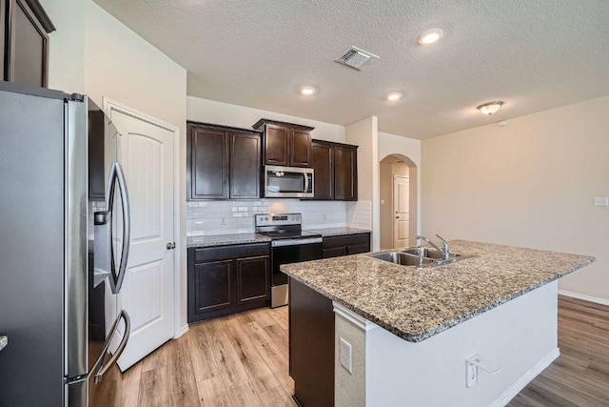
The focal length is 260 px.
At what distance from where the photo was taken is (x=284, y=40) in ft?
7.01

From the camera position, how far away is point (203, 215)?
335 centimetres

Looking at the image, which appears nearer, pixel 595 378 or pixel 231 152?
pixel 595 378

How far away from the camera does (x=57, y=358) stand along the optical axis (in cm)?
89

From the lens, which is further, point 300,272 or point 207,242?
point 207,242

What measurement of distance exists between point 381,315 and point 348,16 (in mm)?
1969

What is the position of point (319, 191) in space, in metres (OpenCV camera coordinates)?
(0.23, -0.19, 3.98)

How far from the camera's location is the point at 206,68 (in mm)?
2568

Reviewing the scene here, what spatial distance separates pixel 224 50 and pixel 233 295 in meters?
2.48

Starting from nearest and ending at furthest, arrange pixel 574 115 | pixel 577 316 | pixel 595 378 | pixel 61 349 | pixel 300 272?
pixel 61 349 → pixel 300 272 → pixel 595 378 → pixel 577 316 → pixel 574 115

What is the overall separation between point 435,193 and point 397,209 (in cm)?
172

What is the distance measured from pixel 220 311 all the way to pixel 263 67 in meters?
2.62

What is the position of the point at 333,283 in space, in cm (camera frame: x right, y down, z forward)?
(15, 41, 132)

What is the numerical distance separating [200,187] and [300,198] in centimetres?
142

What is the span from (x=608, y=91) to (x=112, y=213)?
5.06 meters

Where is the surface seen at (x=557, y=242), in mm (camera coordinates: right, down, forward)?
(3507, 542, 3600)

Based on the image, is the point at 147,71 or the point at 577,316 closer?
the point at 147,71

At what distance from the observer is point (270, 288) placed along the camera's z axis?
3174 mm

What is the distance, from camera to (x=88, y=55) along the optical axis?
67.5 inches

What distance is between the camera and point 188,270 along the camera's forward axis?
2.71m

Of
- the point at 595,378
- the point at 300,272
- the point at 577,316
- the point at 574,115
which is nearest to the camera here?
the point at 300,272

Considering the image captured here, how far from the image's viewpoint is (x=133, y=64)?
6.75ft

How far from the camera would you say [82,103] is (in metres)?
0.93
